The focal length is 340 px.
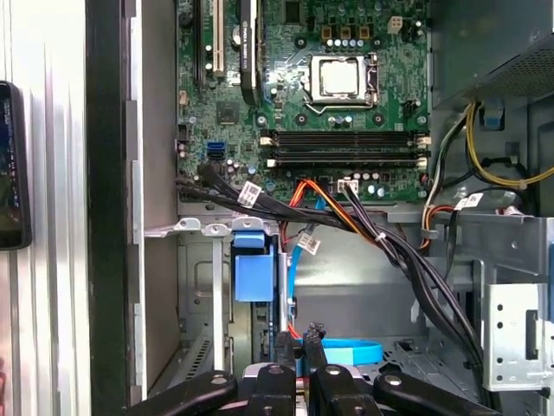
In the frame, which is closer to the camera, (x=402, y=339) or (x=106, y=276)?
(x=106, y=276)

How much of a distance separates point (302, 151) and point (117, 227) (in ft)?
0.642

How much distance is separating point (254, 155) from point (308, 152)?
0.172 ft

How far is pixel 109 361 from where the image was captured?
175mm

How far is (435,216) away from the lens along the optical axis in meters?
0.311

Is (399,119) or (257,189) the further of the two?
(399,119)

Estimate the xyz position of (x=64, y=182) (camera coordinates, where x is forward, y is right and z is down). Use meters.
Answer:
(0.349, -0.218, -0.030)

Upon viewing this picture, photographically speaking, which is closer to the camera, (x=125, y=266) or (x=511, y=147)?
(x=125, y=266)

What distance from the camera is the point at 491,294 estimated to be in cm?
18.9

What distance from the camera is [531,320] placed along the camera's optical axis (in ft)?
0.627

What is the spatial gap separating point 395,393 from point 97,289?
14.8 cm

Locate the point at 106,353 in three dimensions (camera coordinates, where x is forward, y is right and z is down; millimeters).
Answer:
(175, -88, 73)

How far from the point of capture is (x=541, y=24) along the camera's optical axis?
203 mm

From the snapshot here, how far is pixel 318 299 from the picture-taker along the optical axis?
353 millimetres

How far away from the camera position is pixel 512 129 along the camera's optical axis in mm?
346

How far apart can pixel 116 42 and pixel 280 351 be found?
171 millimetres

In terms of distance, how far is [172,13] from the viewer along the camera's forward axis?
0.323 metres

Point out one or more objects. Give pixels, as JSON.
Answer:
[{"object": "blue cable", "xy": [346, 354]}]
